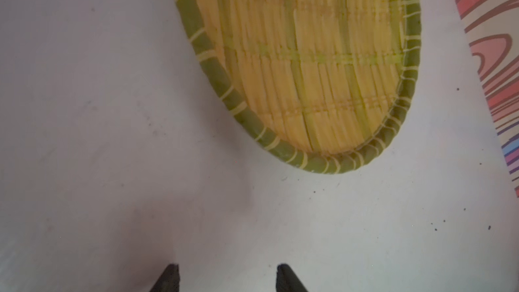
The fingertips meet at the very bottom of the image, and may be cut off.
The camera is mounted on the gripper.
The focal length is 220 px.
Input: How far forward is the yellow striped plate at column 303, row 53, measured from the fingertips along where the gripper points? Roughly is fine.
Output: 3 inches.
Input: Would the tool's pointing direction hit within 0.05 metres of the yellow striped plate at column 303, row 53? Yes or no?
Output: No.
